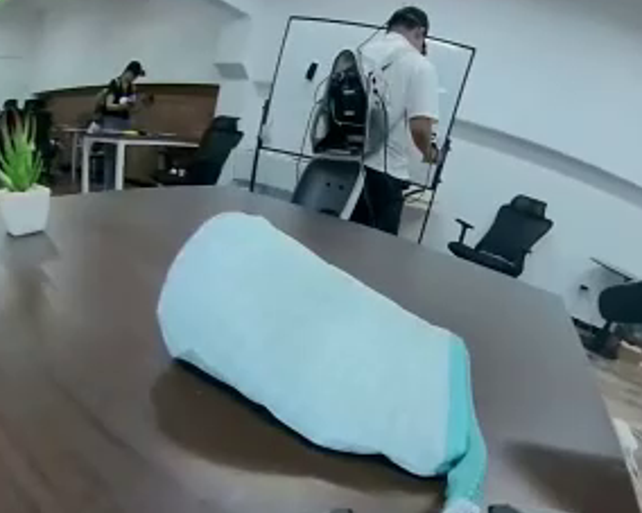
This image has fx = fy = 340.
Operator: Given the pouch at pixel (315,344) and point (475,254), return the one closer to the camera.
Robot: pouch at pixel (315,344)
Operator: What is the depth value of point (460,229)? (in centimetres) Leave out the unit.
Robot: 286.1
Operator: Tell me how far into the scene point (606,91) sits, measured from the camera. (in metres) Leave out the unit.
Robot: 2.114
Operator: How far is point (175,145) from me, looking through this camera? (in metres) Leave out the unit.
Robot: 3.660
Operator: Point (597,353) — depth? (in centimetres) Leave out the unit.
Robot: 211.9
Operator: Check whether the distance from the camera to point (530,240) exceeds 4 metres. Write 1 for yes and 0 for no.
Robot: 0
